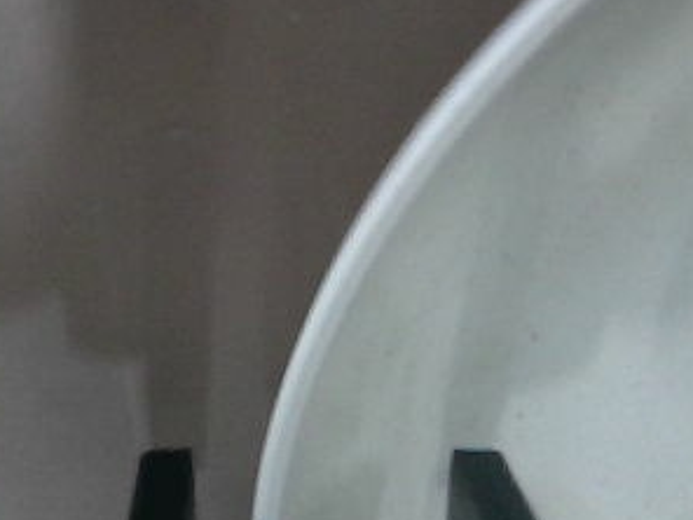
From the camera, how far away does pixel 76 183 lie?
136 mm

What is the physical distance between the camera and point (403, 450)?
0.162 m

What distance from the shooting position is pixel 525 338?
160 millimetres

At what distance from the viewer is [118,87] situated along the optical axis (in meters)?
0.131

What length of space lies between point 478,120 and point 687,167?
0.032 m

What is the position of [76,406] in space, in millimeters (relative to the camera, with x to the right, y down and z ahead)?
(-38, 21, 153)

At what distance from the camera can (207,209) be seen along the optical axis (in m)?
0.142

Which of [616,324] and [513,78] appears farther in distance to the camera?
[616,324]

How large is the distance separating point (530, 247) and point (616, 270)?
15 mm

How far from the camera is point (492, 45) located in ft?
0.447

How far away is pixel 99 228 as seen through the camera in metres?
0.140

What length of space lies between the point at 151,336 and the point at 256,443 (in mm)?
26

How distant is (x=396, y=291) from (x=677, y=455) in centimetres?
6.1

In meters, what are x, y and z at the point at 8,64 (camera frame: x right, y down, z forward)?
(-0.040, -0.023, 0.127)

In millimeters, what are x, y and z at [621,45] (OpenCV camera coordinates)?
(34, -26, 138)

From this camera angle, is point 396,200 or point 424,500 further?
point 424,500

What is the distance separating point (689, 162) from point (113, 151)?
7.7 centimetres

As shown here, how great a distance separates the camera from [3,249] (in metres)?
0.138

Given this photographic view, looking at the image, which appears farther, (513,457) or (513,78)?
(513,457)

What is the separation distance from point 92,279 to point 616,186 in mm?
71

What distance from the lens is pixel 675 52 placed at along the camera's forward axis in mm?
140
